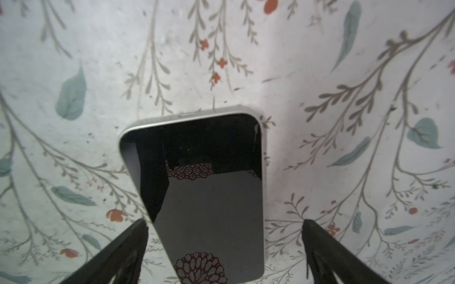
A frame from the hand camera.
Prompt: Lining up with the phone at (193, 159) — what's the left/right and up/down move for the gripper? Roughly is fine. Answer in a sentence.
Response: Move 2 cm to the left and 4 cm up.

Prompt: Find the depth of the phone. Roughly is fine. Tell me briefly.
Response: 9 cm or so.

